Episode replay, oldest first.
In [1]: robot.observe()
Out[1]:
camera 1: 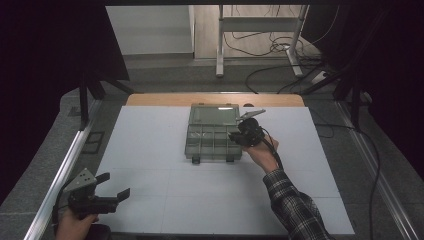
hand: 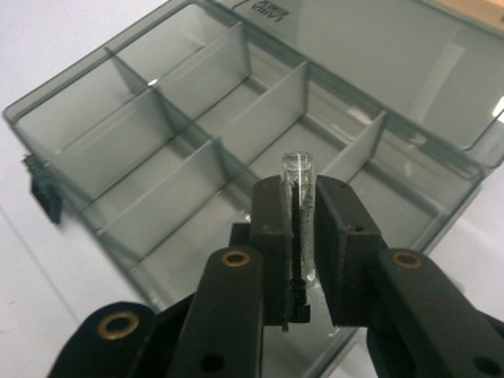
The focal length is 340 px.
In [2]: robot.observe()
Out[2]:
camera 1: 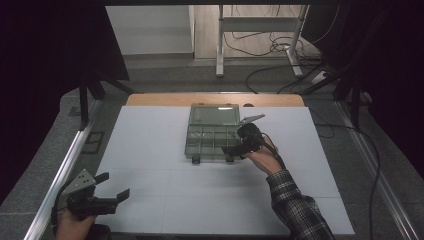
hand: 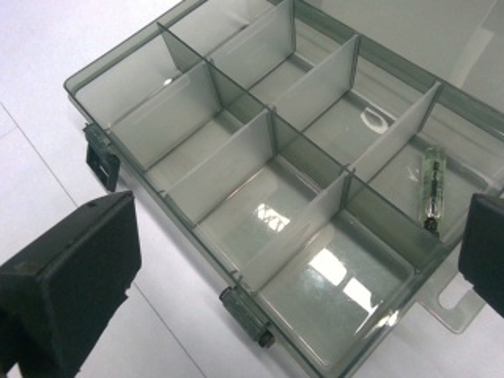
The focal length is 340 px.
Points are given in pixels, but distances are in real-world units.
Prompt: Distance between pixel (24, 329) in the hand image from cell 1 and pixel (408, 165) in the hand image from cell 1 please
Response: It comes to 21.3 cm.

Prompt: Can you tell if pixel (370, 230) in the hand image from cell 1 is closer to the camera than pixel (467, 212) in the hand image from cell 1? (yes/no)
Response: Yes

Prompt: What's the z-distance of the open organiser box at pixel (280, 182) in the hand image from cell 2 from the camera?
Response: Roughly 18.7 cm.

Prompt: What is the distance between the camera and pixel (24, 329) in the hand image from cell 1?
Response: Maybe 17.1 cm.

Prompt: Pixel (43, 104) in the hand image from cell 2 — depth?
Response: 24.3 cm or so.

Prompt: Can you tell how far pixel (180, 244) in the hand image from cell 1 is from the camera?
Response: Pixel (180, 244) in the hand image from cell 1 sits about 17.9 cm away.

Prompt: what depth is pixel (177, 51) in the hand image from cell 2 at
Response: Around 20.6 cm.

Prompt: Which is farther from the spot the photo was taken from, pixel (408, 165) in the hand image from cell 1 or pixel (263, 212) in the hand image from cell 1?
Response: Pixel (408, 165) in the hand image from cell 1 lies farther out.

